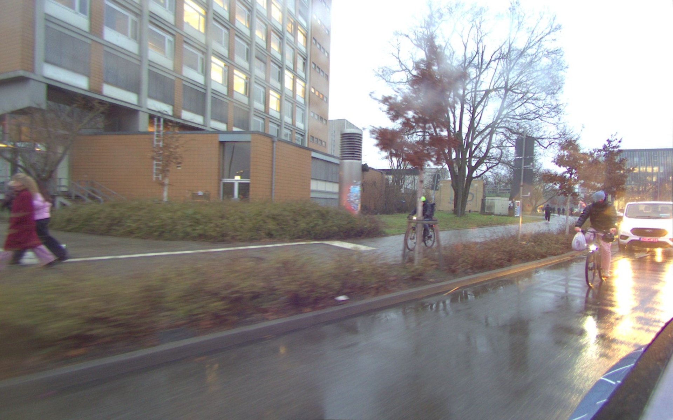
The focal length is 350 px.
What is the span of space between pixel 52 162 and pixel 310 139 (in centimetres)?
3457

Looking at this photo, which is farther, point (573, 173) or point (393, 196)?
point (393, 196)

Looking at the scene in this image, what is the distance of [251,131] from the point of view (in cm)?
1951

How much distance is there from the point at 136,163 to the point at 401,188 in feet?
95.2

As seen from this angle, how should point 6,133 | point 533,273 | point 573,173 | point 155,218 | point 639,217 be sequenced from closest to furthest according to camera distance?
point 533,273 < point 155,218 < point 639,217 < point 573,173 < point 6,133

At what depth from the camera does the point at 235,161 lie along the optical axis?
21.8m

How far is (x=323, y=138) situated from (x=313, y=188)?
32433 mm

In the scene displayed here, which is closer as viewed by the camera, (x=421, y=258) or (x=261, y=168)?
(x=421, y=258)

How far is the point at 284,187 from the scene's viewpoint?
22004mm

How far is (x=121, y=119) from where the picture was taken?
86.6 ft

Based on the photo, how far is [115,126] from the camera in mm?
26420

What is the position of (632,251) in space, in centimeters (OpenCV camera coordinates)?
(1155, 168, 1335)

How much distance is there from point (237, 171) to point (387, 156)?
15.7 metres

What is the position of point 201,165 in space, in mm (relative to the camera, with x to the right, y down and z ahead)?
(-7709, -2301, 20452)

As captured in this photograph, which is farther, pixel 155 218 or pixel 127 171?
pixel 127 171

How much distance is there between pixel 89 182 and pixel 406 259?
23.2 meters

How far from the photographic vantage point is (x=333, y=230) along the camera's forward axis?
1273 cm

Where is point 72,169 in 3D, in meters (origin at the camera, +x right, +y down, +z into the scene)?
(-17.43, -2.38, 23.35)

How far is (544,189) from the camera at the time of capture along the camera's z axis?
5827 cm

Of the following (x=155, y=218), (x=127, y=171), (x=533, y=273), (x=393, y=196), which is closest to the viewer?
(x=533, y=273)

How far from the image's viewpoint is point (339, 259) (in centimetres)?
696

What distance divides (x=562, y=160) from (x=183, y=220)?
50.5ft

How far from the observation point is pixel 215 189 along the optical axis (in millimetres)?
20219
